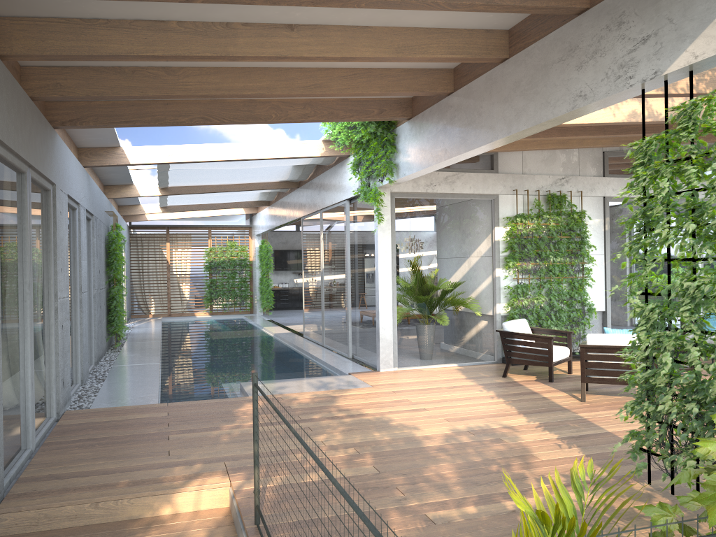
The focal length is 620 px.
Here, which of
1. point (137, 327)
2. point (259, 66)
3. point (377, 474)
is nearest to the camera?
point (377, 474)

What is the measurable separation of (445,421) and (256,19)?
404cm

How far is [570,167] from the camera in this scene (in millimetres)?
10158

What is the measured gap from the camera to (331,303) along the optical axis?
11768 millimetres

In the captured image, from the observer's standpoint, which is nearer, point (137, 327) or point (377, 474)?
point (377, 474)

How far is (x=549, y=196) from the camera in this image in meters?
9.81

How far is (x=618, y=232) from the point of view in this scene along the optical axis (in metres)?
10.5

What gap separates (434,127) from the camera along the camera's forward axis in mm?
7148

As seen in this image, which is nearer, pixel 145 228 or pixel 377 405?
pixel 377 405

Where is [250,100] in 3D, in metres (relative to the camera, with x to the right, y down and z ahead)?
(-1.25, -1.96, 7.23)

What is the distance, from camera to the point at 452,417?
20.6 ft

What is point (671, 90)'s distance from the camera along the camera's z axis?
6294mm

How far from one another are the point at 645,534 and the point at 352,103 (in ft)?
18.6

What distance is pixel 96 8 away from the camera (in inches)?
174

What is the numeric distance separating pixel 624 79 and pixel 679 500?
3.07 meters

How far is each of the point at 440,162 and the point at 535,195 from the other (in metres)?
3.50

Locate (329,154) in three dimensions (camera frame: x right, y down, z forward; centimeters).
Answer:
(-47, -189, 1023)

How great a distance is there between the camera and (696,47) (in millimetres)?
3639

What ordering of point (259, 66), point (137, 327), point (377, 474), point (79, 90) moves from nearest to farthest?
point (377, 474) → point (79, 90) → point (259, 66) → point (137, 327)

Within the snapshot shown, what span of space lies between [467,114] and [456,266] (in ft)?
11.7

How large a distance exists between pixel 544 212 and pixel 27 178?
7337mm

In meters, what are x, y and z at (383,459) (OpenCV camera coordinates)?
(0.20, 1.52, 4.96)

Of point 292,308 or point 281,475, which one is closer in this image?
point 281,475
